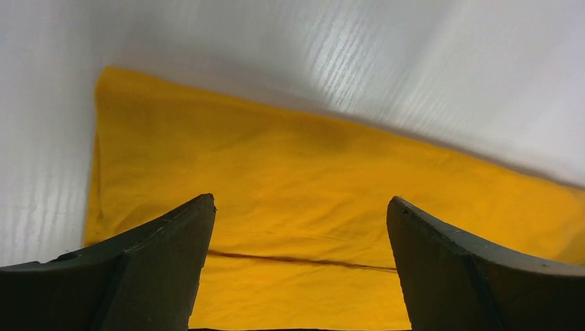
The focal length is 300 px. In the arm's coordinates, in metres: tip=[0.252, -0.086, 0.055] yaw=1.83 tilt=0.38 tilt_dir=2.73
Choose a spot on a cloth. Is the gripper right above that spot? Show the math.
Cloth: pixel (290, 173)
Spot straight below the gripper: (281, 161)
Error right in the image ≈ 0.006 m
Error up in the image ≈ -0.010 m
Image right, in the arm's axes = (cos(yaw), sin(yaw)) = (cos(1.83), sin(1.83)) = (-0.256, 0.967)
Image up, in the arm's axes = (-sin(yaw), cos(yaw)) = (-0.967, -0.256)
Move = error right · image right + error up · image up = 0.006 · (-0.256, 0.967) + (-0.010) · (-0.967, -0.256) = (0.008, 0.008) m
New position = tip + move = (0.252, -0.086) + (0.008, 0.008) = (0.260, -0.078) m
Length of the move = √(0.008² + 0.008²) = 0.011 m
Lined up (within 0.02 m)? 0.011 < 0.02, so yes
